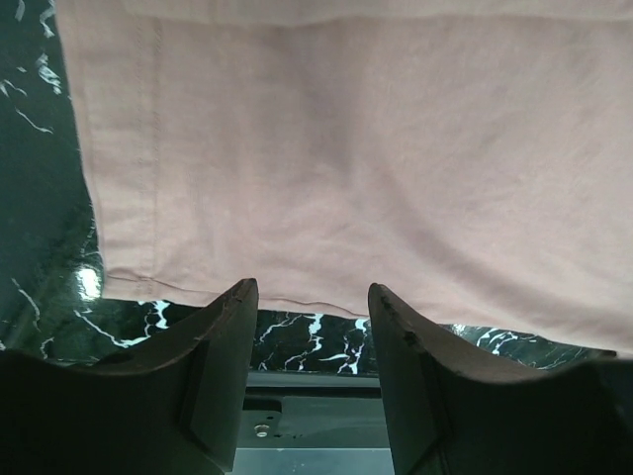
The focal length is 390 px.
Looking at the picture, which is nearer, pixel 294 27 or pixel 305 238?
pixel 294 27

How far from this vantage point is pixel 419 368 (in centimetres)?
7.9

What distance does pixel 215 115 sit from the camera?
159 millimetres

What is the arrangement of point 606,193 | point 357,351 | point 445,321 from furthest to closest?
1. point 357,351
2. point 445,321
3. point 606,193

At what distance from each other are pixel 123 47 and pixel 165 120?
0.030m

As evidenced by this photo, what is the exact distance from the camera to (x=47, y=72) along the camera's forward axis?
0.146 m

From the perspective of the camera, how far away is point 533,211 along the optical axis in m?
0.210

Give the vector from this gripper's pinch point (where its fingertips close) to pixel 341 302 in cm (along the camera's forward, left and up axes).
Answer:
(10.0, -1.7, -2.0)

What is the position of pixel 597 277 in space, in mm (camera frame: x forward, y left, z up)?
(256, -188, -24)

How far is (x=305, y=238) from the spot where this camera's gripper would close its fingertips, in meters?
0.063

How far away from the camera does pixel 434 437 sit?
0.070 meters

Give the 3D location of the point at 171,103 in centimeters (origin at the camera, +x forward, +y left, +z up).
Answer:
(15.5, 5.9, 5.6)

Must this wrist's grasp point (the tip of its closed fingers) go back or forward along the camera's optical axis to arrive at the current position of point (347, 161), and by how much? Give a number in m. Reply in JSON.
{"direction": "forward", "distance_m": 0.029}

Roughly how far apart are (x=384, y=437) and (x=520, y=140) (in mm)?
367

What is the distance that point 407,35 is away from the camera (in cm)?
14.2

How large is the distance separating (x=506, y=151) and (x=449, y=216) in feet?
0.142

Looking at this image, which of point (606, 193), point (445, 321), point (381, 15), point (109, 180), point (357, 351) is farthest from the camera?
point (357, 351)

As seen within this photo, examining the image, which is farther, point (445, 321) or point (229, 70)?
point (445, 321)

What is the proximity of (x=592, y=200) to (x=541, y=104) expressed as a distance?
0.248ft

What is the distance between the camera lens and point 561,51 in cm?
15.0

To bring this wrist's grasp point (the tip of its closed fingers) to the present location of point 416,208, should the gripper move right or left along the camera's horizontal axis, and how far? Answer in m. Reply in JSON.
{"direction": "right", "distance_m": 0.054}

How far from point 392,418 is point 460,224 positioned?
0.135 m

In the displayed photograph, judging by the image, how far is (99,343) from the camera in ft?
0.891

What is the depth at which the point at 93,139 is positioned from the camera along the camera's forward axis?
0.165 m

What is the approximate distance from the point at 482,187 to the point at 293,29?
121 mm

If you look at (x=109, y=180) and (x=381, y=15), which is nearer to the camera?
(x=381, y=15)

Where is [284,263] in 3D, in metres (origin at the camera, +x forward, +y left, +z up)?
(0.220, 0.019, -0.013)
